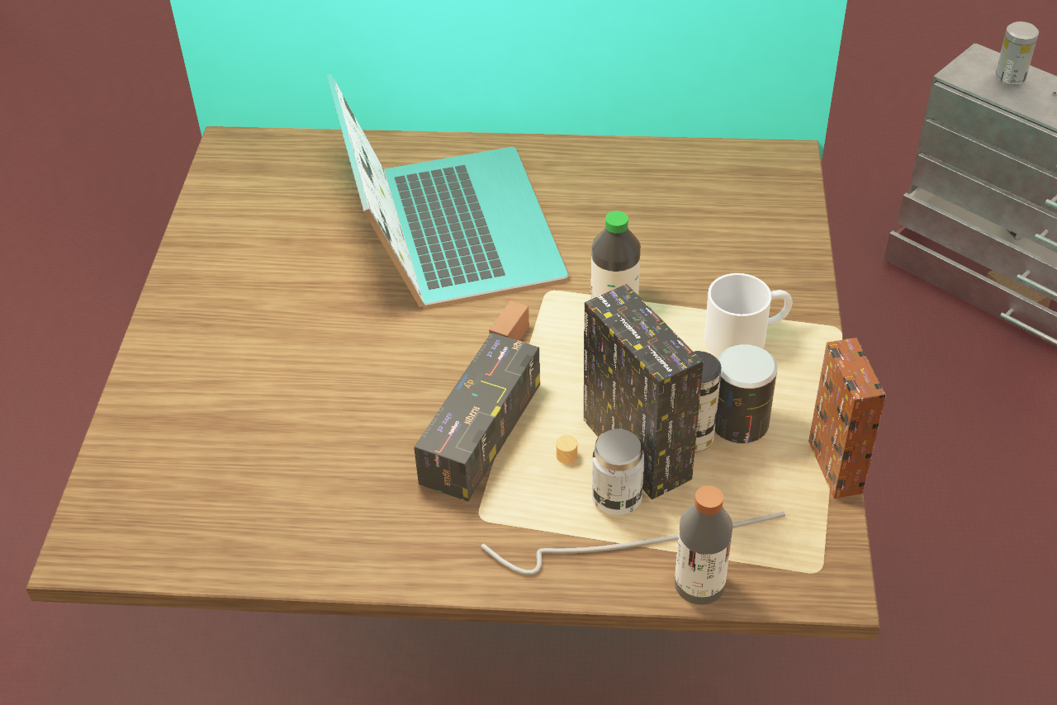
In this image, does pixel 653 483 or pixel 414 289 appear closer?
pixel 653 483

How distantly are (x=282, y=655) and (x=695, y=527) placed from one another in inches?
53.14

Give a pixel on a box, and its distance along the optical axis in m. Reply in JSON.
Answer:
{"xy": [477, 417], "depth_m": 1.690}

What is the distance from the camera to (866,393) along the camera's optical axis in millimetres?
1560

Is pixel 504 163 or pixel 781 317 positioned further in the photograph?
pixel 504 163

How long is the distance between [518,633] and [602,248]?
3.483 feet

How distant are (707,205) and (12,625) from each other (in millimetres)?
1588

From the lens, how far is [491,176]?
2.120 m

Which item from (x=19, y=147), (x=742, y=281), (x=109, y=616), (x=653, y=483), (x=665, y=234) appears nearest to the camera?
(x=653, y=483)

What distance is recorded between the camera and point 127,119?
151.38 inches

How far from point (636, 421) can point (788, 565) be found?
0.242 metres

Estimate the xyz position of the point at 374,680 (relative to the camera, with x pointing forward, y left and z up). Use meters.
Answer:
(2.576, 0.286, -0.610)

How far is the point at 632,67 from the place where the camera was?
2112 millimetres

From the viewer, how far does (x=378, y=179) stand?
2010mm

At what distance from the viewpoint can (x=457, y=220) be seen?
2047mm

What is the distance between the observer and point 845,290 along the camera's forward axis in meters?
3.289

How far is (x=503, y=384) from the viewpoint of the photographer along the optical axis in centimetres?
172.8

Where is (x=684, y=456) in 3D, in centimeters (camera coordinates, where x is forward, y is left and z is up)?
(166.3, -18.8, -12.5)
